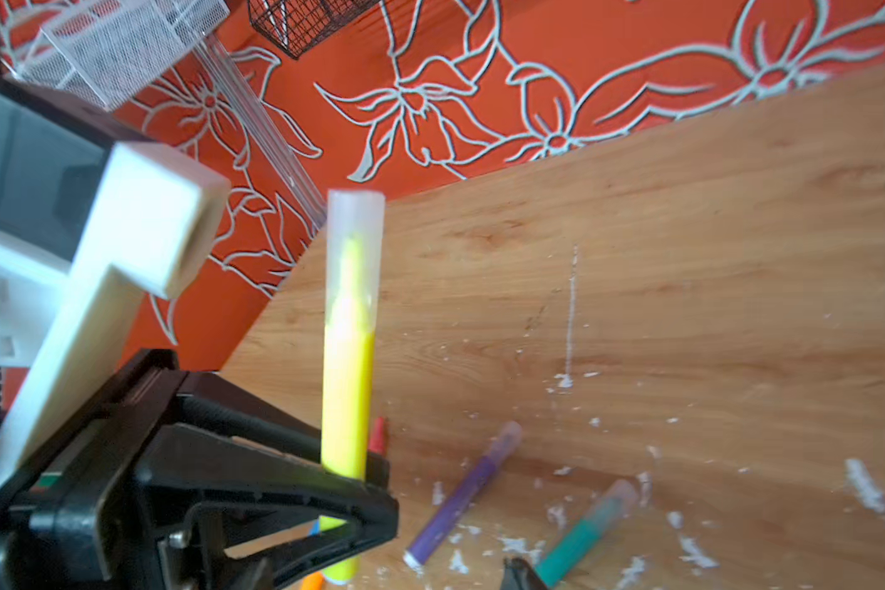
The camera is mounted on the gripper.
**Question:** With one ping from a sonar on the camera, would it pick up the echo off the yellow pen at [354, 206] before the one off the purple pen at [429, 540]?
**Answer:** Yes

**Question:** If a second camera were placed far out along the first camera's view direction, facing back at it, which object would it see as more distant, the purple pen at [429, 540] or the yellow pen at [354, 206]?
**Answer:** The yellow pen

